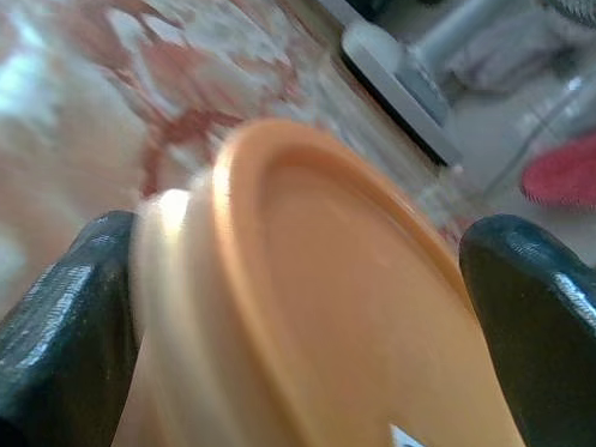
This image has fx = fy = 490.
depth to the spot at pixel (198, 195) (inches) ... 3
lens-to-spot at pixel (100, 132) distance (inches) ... 7
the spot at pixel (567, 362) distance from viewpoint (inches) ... 3
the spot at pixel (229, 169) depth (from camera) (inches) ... 4
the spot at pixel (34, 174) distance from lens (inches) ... 5
